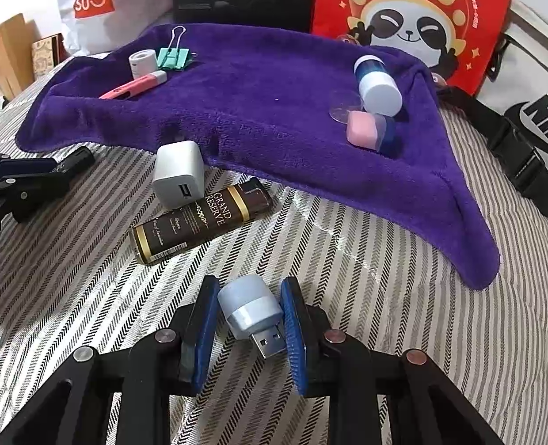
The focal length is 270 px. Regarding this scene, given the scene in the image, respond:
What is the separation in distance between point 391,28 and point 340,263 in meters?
0.28

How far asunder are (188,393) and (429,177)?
14.5 cm

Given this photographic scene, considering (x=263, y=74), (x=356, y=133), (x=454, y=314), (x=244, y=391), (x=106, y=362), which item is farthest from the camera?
(x=263, y=74)

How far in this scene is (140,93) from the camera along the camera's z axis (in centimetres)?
21.8

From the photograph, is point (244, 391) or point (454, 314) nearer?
point (244, 391)

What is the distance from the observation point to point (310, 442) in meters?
0.09

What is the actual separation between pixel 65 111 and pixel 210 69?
155 mm

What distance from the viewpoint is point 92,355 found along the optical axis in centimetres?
5.7

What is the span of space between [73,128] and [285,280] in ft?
0.69

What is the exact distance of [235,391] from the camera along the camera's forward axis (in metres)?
0.10

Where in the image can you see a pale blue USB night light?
(252,306)

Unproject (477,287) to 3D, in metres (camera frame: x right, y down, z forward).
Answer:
(0.124, 0.039, 0.127)

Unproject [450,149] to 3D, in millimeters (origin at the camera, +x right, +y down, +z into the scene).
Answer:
(119, -47, 149)

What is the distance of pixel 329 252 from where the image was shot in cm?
14.1

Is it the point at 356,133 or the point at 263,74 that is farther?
the point at 263,74

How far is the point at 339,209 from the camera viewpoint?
0.16 meters

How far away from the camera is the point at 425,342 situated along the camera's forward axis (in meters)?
0.11

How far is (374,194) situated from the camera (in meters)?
0.14

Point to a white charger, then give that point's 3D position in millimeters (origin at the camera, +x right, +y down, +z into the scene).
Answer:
[177,173], at (-49, -25, 131)
